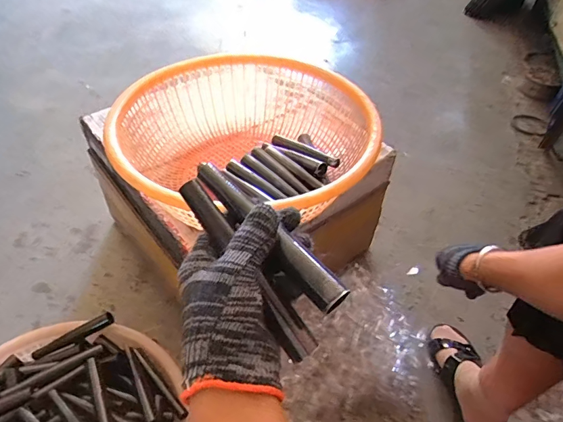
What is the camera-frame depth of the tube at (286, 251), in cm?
30.2
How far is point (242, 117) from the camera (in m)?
0.623
